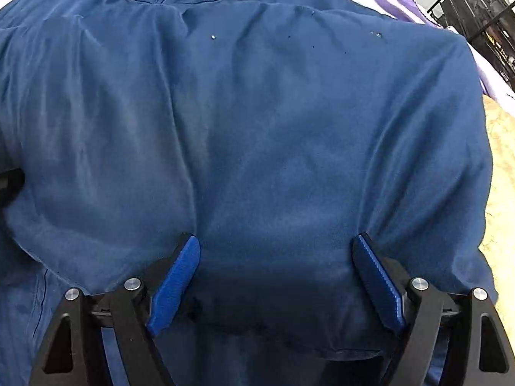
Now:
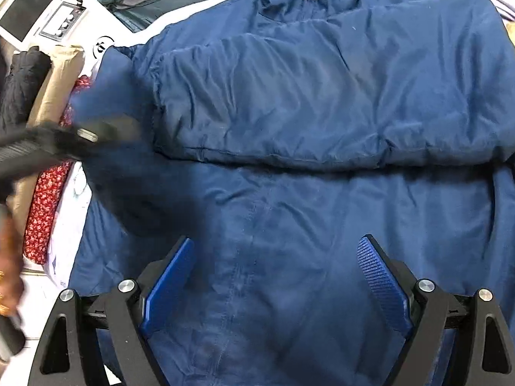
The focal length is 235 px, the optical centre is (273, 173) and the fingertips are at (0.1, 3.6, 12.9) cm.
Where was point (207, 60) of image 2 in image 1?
[13, 59]
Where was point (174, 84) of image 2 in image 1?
out of view
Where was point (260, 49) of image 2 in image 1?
[63, 49]
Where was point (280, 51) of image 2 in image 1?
[84, 58]
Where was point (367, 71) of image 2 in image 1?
[204, 137]
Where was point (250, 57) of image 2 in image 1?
[48, 62]
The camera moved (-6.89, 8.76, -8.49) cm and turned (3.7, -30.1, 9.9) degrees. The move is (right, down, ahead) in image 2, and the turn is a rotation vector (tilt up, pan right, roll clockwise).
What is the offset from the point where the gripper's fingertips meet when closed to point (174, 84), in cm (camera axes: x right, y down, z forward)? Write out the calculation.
Match in image 1: out of view, so can't triangulate
Depth by eye ≈ 24.7 cm
Right of the camera ≈ -11.8 cm
Down from the camera ≈ -10.5 cm
From the fingertips = (right, down, depth) - fingertips = (-11.8, -10.5, 24.7) - (0.1, 3.6, 12.9) = (-11.9, -14.1, 11.8) cm
If I closed now, would that point be between the fingertips? no
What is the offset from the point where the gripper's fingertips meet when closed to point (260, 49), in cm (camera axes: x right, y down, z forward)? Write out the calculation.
Match in image 1: (63, 49)
Lens distortion: noticeable, but triangulation still works here
Corrected for the turn = (63, 49) rotated by (-3.7, 30.1, -9.9) degrees = (215, 114)
Disparity in y = 114 - 49 = 65 px
Pixels from centre = 114 - 173 = -59 px
Depth = (focal length × move down - pixels from centre × move ahead) / disparity = (235 × 8.76 - (-59) × (-8.49)) / 65 = (2058.6 - 500.91) / 65 = 1557.69 / 65 = 24.0 cm
Right of the camera ≈ -1.5 cm
Down from the camera ≈ -14.1 cm
From the fingertips = (right, down, depth) - fingertips = (-1.5, -14.1, 24.0) - (0.1, 3.6, 12.9) = (-1.6, -17.7, 11.1) cm
If I closed now, would that point be between the fingertips? no
